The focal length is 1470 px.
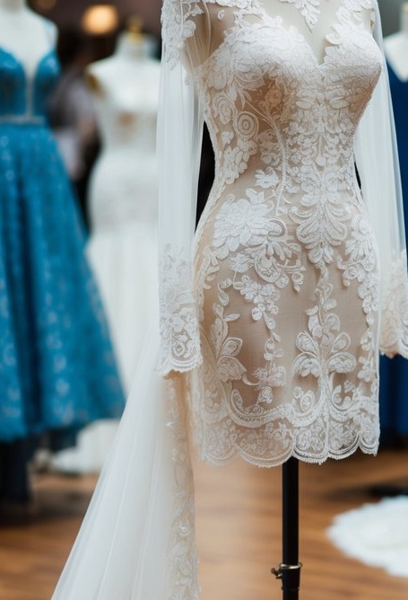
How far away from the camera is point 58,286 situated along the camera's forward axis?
5.52 metres

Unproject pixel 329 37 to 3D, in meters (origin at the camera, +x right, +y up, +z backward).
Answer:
(0.22, 0.45, -2.54)

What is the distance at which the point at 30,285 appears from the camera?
5.48 meters

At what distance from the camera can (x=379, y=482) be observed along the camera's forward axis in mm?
6121

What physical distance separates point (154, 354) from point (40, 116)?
326 cm

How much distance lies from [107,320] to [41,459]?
1.10 metres

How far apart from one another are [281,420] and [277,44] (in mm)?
631

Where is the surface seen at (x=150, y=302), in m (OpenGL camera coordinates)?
(-0.23, -0.01, -6.44)

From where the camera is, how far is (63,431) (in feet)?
18.3

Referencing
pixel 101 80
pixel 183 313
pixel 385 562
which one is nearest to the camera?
pixel 183 313

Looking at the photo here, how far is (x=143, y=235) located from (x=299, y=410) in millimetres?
4076

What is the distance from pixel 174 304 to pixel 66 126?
492 cm

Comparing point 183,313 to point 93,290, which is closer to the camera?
point 183,313

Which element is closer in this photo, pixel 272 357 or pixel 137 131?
pixel 272 357

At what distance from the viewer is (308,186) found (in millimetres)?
2507

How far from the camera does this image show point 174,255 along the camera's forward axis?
2443mm

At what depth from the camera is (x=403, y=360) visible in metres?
5.76

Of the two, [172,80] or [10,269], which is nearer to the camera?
[172,80]

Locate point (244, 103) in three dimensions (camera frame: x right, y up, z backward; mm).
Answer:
(68, 331, -2497)

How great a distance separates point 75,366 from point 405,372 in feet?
4.22

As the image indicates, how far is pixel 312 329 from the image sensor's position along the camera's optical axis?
2516 mm

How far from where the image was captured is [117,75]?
6.63 metres

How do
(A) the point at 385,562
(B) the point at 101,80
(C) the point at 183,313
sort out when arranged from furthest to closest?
1. (B) the point at 101,80
2. (A) the point at 385,562
3. (C) the point at 183,313
